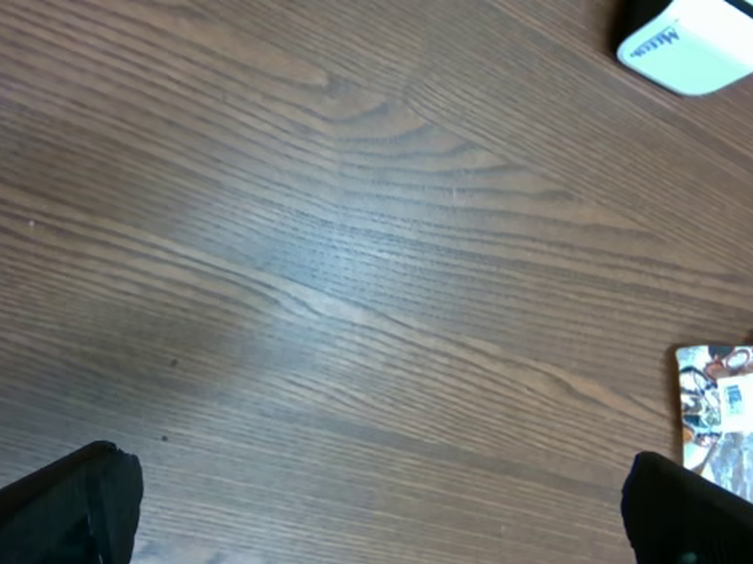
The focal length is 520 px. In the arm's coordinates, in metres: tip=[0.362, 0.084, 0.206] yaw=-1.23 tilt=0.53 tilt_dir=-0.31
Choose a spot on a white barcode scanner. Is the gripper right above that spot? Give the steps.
White barcode scanner: at (699, 42)
Going straight down, the gripper lands at: (248, 332)
Error right in the picture ≈ 0.275 m
Error up in the picture ≈ 0.186 m
Picture right, in the arm's axes = (cos(yaw), sin(yaw)) = (cos(-1.23), sin(-1.23)) = (0.334, -0.942)
Picture up, in the arm's axes = (-sin(yaw), cos(yaw)) = (0.942, 0.334)
Move = error right × picture right + error up × picture up = 0.275 × (0.334, -0.942) + 0.186 × (0.942, 0.334) = (0.267, -0.197) m
Target = tip + move = (0.362, 0.084) + (0.267, -0.197) = (0.629, -0.113) m
Distance to move = √(0.267² + (-0.197)²) = 0.332 m
Lined up (within 0.02 m)? 0.332 ≥ 0.02, so no
